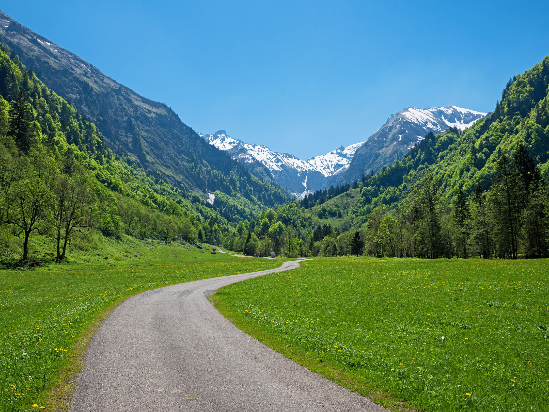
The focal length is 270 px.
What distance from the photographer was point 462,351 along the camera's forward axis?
11761 millimetres

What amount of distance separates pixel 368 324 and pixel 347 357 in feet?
18.3

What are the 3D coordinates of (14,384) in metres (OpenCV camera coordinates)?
(-7.95, 5.47, 8.01)

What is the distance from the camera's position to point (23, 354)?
10.3 metres

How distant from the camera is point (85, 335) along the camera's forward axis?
1361cm

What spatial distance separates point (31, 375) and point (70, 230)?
61.5 m

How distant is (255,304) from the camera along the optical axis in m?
21.5

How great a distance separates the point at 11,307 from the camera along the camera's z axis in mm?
19291

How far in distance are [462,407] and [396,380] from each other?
1858mm

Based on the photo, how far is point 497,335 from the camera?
13.3 meters

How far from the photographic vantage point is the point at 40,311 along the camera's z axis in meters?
17.8

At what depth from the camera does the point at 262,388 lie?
328 inches

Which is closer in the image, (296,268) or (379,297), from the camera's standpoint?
(379,297)

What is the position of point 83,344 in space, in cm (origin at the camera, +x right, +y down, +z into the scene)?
(-893, 645, 1226)

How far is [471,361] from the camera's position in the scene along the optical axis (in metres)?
10.7

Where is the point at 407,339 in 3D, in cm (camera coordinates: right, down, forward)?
(660, 661, 1330)

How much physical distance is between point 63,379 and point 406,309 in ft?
62.8

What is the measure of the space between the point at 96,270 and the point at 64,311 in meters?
35.4

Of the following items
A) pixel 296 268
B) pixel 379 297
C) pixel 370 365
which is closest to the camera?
pixel 370 365

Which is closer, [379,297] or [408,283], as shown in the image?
[379,297]

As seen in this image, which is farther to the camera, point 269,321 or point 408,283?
point 408,283

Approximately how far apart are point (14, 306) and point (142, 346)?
1520cm

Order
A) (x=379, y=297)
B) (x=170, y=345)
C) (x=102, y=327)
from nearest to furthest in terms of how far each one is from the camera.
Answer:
(x=170, y=345)
(x=102, y=327)
(x=379, y=297)
